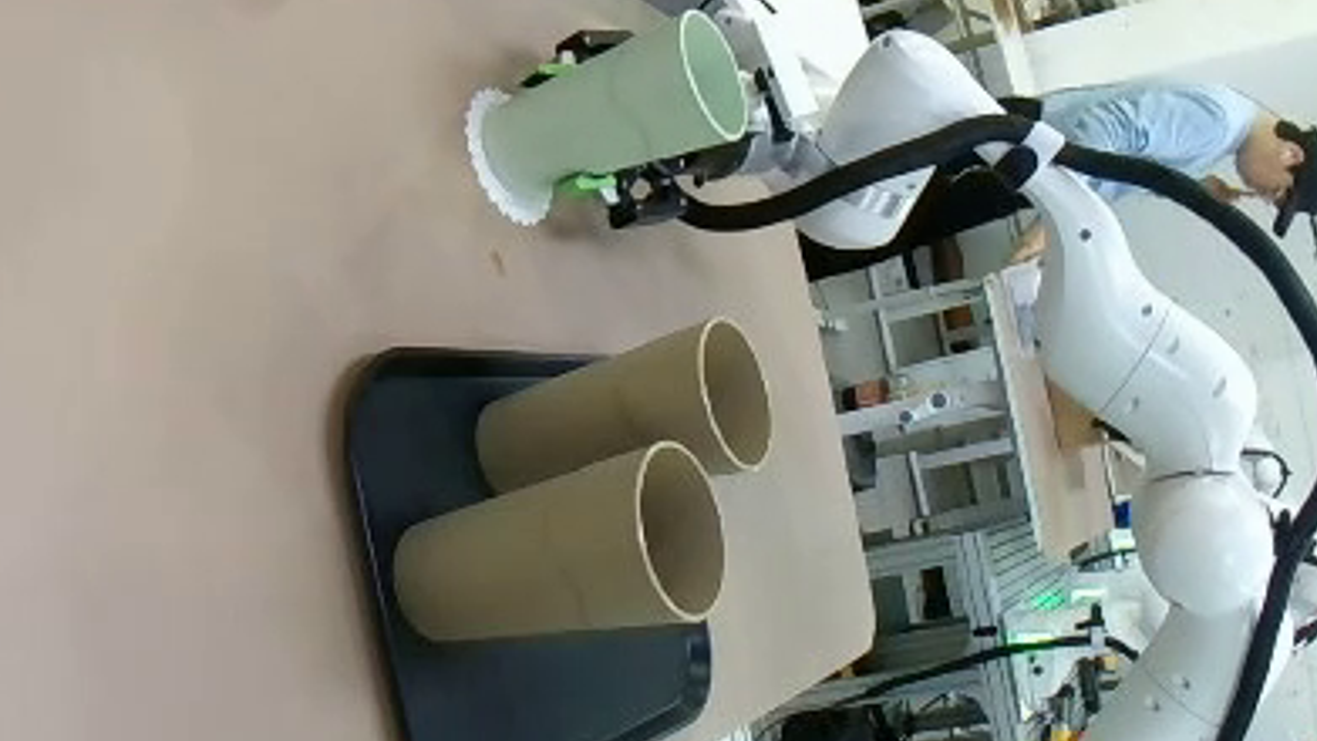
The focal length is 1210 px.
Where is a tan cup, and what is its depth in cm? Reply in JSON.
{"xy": [607, 543], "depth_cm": 54.9}
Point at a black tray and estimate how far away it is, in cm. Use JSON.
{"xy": [510, 719], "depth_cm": 68.1}
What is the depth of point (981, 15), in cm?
360.3
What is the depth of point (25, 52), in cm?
42.9
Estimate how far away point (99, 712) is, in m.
0.438
